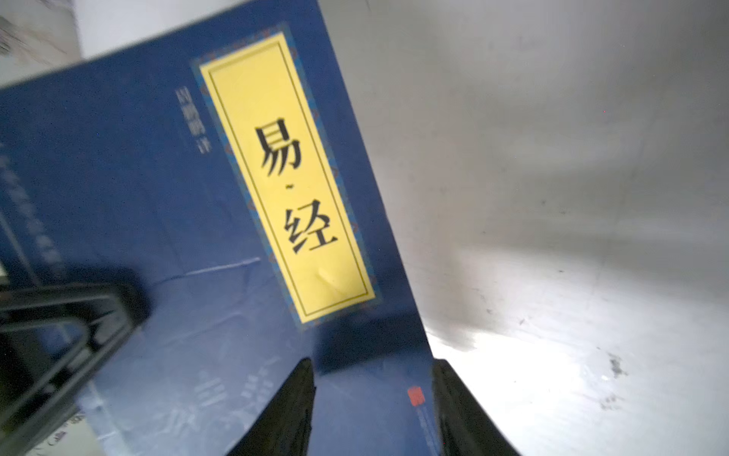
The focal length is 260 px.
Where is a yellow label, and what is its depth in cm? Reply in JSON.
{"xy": [251, 79], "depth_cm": 8.5}
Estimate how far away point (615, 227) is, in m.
0.11
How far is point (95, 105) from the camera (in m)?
0.09
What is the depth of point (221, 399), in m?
0.10
